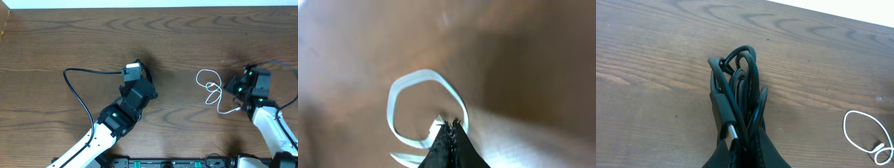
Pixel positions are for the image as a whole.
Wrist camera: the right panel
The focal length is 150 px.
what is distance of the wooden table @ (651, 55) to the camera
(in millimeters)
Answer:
~316 mm
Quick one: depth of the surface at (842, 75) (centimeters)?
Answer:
~38.8 cm
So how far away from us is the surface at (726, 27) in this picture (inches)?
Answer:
~15.5 in
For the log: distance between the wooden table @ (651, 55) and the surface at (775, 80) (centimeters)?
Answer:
~27.3 cm
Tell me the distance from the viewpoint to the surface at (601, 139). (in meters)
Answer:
~0.234 m
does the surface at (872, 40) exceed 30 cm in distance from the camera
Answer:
Yes
